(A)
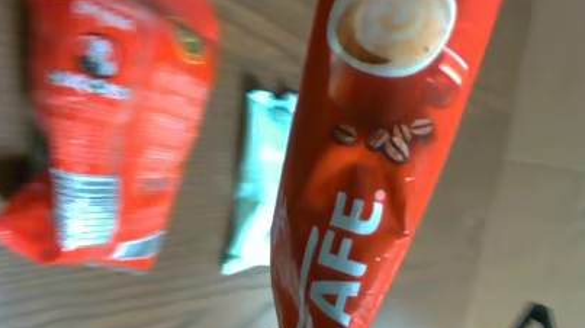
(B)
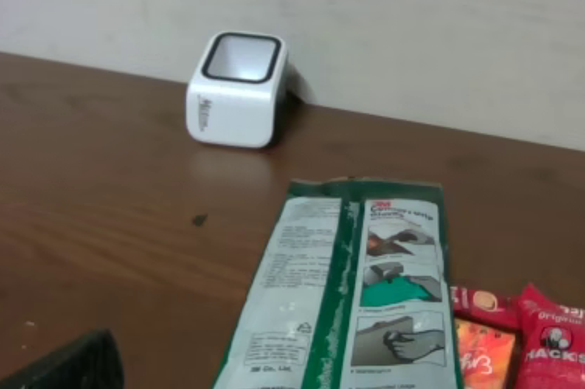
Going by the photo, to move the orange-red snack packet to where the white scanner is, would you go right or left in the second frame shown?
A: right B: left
B
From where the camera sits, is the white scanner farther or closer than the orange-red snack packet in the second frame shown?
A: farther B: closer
A
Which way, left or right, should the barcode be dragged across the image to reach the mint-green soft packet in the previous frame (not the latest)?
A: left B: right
B
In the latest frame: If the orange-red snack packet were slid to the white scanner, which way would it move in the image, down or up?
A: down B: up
B
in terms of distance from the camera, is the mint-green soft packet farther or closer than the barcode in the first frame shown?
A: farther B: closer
A
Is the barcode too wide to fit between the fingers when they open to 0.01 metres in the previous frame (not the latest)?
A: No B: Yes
B
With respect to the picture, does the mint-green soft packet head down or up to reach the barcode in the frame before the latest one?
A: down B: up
A
